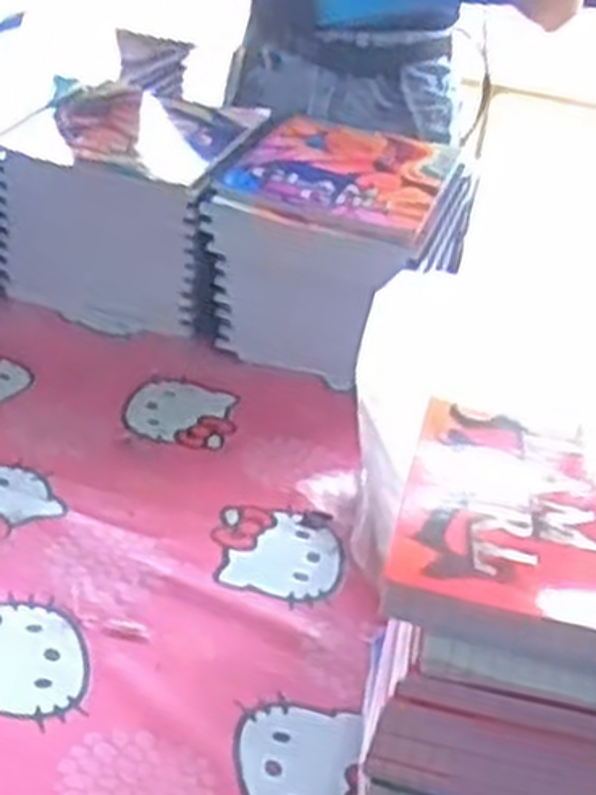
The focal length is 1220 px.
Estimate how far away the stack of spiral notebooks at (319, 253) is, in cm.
92.4
